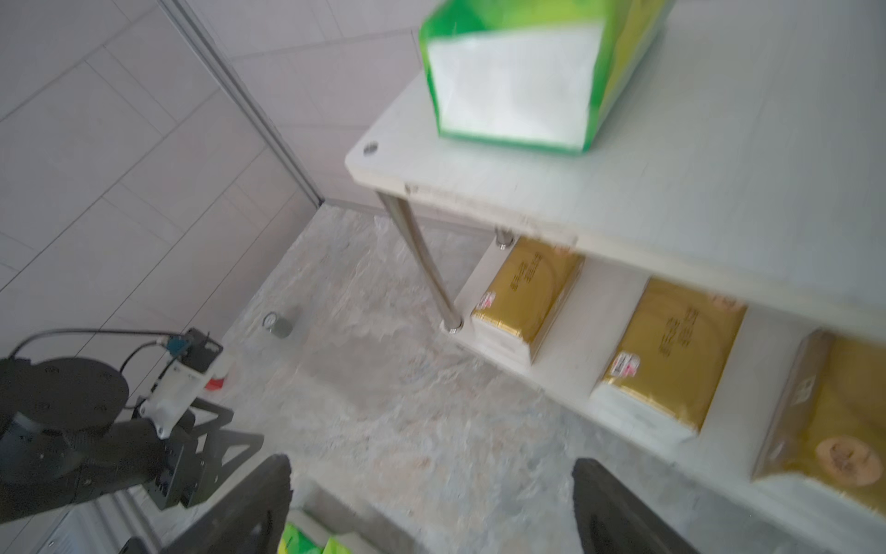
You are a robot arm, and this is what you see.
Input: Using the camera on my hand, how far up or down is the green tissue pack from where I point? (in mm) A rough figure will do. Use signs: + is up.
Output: 112
